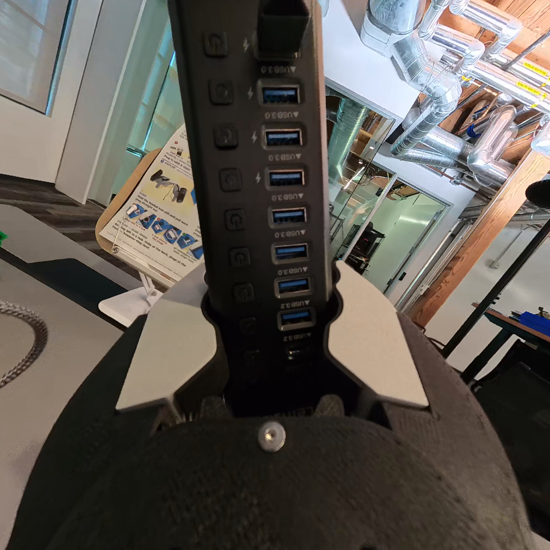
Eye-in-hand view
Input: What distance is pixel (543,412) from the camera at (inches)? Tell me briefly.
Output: From the lens, pixel (543,412) is about 38.2 inches away.
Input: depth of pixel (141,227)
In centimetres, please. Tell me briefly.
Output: Pixel (141,227) has a depth from the camera of 43.5 centimetres.
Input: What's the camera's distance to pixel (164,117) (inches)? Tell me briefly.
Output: From the lens, pixel (164,117) is about 152.4 inches away.
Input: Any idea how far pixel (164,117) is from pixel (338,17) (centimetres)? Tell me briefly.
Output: The vector from pixel (164,117) to pixel (338,17) has a length of 297.9 centimetres.
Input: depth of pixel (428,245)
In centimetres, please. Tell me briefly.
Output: The depth of pixel (428,245) is 367.7 centimetres.
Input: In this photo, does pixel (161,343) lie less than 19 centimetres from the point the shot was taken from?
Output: yes
